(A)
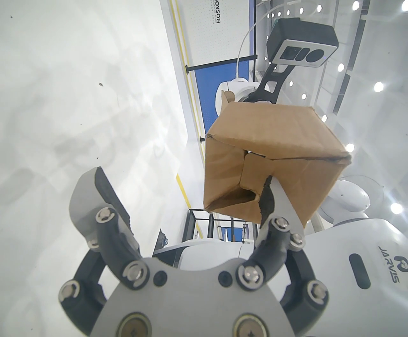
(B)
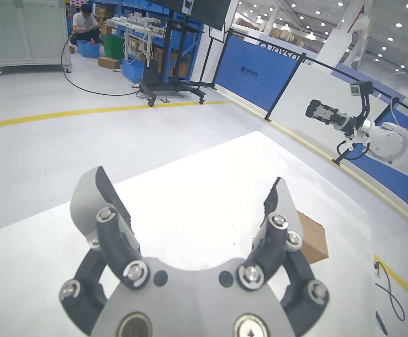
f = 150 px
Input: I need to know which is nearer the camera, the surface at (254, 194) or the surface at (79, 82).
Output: surface at (254, 194)
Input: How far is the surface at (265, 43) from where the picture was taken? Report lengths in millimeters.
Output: 2673
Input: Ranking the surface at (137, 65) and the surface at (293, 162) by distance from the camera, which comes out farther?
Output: surface at (137, 65)
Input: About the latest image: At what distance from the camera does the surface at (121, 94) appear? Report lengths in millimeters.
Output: 1962
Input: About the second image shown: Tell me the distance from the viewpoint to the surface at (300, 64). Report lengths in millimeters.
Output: 2377
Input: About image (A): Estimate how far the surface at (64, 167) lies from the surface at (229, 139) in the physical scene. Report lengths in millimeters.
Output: 178
